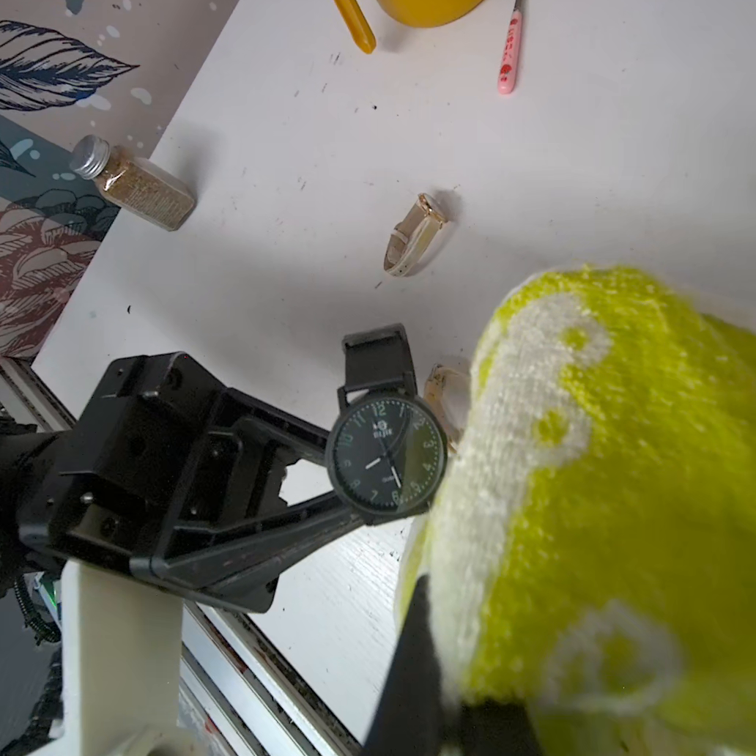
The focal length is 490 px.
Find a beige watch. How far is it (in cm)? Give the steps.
Pixel: (412, 235)
Opposite edges: (387, 272), (437, 203)
Size in pixels = √((437 − 387)² + (272 − 203)²) = 85 px
Real size ≈ 7.2 cm
Depth = focal length × real size ÷ size in pixels = 490 × 7.2 ÷ 85 = 41.5 cm
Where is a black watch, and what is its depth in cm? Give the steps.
Pixel: (387, 458)
Opposite edges: (328, 438), (433, 412)
Size in pixels = √((433 − 328)² + (438 − 412)²) = 108 px
Real size ≈ 3.5 cm
Depth = focal length × real size ÷ size in pixels = 490 × 3.5 ÷ 108 = 15.9 cm
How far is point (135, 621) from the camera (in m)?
0.17
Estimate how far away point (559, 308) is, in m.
0.10
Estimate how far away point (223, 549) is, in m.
0.17
